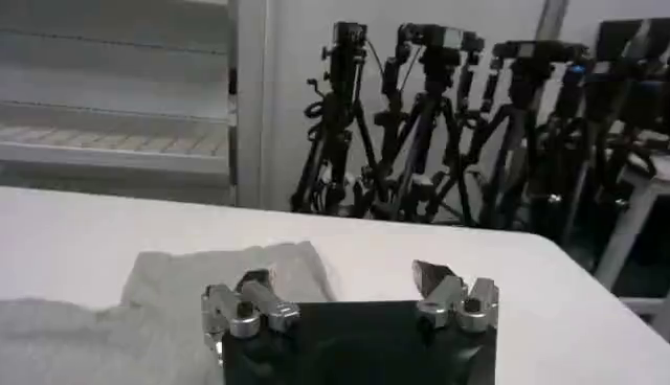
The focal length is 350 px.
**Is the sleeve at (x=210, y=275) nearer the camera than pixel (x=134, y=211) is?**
Yep.

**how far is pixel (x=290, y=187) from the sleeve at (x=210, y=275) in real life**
~106.0 cm.

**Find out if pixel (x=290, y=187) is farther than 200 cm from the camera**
Nope.

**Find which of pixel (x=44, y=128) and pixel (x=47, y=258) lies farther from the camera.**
Pixel (x=44, y=128).

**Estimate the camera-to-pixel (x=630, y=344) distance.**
~30.1 cm.

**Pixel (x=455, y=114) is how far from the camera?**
~107.1 cm.

